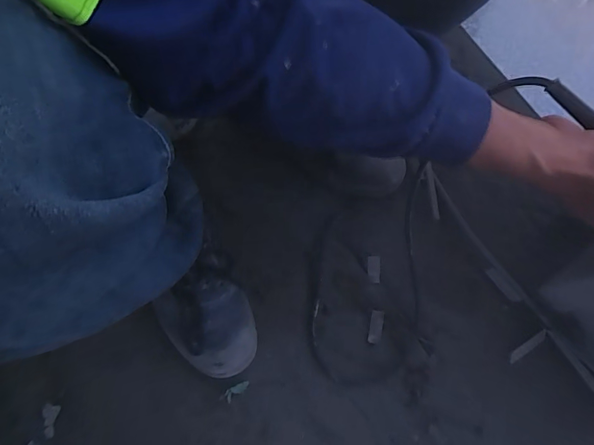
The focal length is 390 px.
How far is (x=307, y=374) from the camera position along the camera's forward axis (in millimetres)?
532

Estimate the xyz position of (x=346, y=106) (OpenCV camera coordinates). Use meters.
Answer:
(0.032, -0.075, 0.255)

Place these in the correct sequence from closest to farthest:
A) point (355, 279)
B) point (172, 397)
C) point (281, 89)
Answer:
point (281, 89)
point (172, 397)
point (355, 279)

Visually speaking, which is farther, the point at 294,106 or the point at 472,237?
the point at 472,237

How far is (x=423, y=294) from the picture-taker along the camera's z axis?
569mm

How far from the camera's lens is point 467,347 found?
1.774 feet

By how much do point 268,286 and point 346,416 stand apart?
0.202 metres

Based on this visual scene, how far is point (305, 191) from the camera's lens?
1.913ft

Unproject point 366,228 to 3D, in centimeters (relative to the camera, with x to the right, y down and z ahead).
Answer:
(10.4, 1.0, 58.8)

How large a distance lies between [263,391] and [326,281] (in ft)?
0.553

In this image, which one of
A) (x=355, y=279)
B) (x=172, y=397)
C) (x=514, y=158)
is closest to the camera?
(x=514, y=158)

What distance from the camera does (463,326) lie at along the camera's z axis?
1.812ft

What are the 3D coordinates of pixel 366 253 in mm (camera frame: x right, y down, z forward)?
(102, 46, 580)

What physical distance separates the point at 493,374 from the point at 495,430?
0.069 metres

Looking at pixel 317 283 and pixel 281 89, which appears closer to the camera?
pixel 281 89

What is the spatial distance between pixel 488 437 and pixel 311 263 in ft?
1.063

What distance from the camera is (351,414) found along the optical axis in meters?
0.524

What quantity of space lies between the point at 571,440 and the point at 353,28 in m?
0.576

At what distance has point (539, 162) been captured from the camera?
268mm

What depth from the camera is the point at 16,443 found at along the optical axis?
18.18 inches

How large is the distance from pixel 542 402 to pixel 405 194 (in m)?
0.334

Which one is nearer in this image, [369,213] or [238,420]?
[238,420]

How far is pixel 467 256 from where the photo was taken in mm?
592
